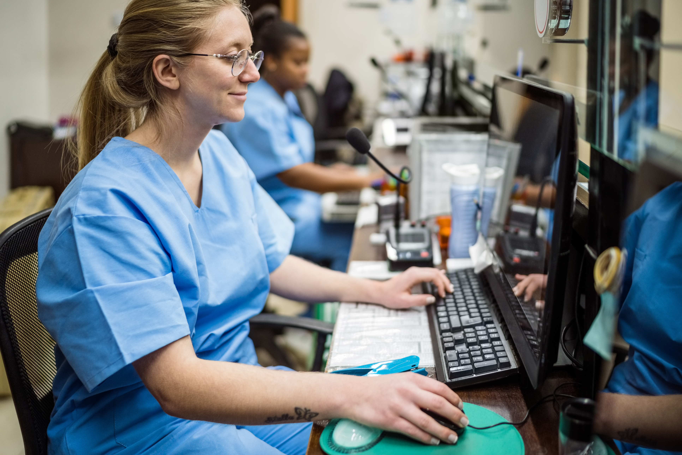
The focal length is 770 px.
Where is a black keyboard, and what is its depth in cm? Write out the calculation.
Position in the image: (469, 334)
Opposite edges: (457, 270), (479, 382)
Span in the image = √((479 − 457)² + (382 − 270)²) = 114 px
True span ≈ 14.7 cm
Depth = focal length × true span / span in the image = 770 × 14.7 / 114 = 99.3 cm
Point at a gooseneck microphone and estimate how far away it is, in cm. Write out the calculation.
Position in the image: (365, 150)
Opposite edges: (354, 127), (399, 239)
Span in the image = √((399 − 354)² + (239 − 127)²) = 121 px
True span ≈ 20.3 cm
Depth = focal length × true span / span in the image = 770 × 20.3 / 121 = 129.2 cm
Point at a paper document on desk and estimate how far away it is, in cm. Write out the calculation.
Position in the image: (380, 335)
Opposite edges: (333, 337), (430, 333)
Span in the image = √((430 − 333)² + (337 − 333)²) = 97 px
True span ≈ 13.3 cm
Depth = focal length × true span / span in the image = 770 × 13.3 / 97 = 105.6 cm
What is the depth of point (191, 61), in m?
0.98
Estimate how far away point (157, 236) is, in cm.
93.1
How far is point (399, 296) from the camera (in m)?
1.14
